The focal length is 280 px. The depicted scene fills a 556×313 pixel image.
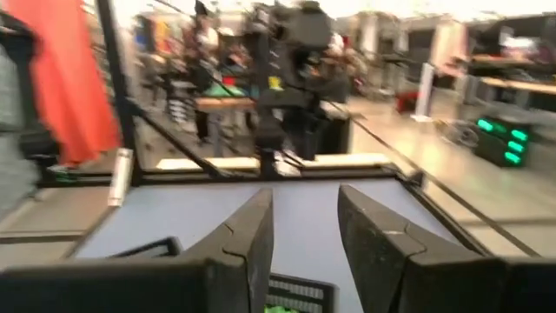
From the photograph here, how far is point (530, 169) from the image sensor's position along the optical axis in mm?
2900

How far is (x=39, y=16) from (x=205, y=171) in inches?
100.97

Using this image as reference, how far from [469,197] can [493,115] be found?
52.17 inches

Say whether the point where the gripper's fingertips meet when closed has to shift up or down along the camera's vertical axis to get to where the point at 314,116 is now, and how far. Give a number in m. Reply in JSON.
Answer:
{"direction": "up", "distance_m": 0.078}

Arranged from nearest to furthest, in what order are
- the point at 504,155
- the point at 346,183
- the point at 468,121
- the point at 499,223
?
the point at 346,183
the point at 499,223
the point at 504,155
the point at 468,121

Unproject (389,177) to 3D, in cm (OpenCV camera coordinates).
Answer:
(31.8, 6.4, 79.5)

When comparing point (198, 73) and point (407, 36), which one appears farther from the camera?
point (407, 36)

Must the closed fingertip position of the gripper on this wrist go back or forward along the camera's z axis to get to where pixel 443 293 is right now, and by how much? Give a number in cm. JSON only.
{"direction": "back", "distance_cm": 6.2}

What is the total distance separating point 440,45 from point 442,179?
7.794ft

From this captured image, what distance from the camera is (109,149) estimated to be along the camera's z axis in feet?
10.441

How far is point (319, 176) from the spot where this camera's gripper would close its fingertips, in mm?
687

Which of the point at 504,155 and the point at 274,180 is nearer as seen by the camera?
the point at 274,180

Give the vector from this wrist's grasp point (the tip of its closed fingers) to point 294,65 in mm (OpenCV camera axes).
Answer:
(17, -163, 346)

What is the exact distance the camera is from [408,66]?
441.1 cm

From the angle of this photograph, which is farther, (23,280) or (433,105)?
(433,105)

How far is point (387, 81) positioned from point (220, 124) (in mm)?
3497

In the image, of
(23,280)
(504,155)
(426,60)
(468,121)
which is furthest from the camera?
(426,60)

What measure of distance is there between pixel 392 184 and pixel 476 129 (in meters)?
3.433

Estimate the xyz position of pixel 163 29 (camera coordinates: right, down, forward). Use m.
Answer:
(-1.262, -1.395, 3.127)

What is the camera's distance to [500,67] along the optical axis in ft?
11.064

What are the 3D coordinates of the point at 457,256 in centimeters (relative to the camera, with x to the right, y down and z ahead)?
(3.7, 2.1, 5.7)

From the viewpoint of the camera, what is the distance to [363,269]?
81mm

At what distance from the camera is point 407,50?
435.2 cm

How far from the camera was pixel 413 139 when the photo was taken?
383.2 cm

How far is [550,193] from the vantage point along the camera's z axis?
7.987ft

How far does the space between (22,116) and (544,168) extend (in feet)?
13.427

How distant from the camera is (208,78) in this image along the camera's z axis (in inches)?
85.27
